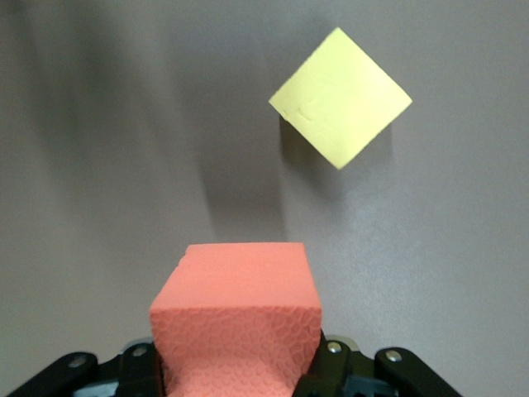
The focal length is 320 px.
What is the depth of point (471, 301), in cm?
25.2
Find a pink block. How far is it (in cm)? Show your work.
Position in the image: (235, 313)
Endpoints: (150, 320), (321, 320)
Size in the image = 321 − 150 = 171 px
Actual size ≈ 6.0 cm
Depth = focal length × actual size / size in the image = 320 × 6.0 / 171 = 11.2 cm
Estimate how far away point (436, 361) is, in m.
0.264
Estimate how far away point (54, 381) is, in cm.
9.5
